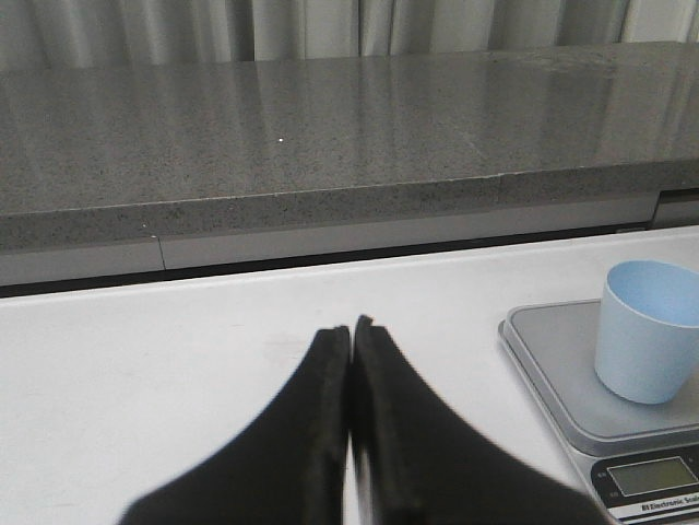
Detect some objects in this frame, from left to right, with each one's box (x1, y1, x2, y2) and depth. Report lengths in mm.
- gray digital scale: [499, 301, 699, 524], 368 mm
- light blue cup: [594, 260, 699, 404], 365 mm

